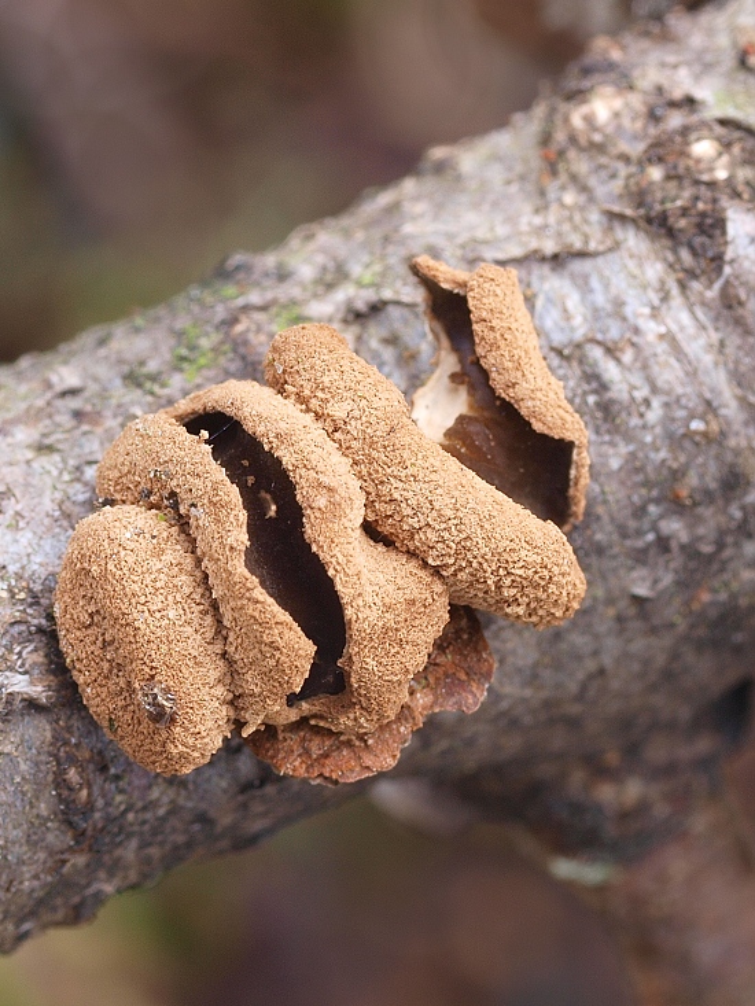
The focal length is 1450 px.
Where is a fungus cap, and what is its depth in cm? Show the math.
Pixel: (247, 574)
Edge pixels: (105, 459), (404, 700)
Span in pixels = √((404 − 105)² + (700 − 459)²) = 384 px
Real span ≈ 1.5 cm
Depth = focal length × real span ÷ span in pixels = 1450 × 1.5 ÷ 384 = 5.7 cm
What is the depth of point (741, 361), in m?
0.07
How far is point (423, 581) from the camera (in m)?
0.06
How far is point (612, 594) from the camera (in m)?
0.07
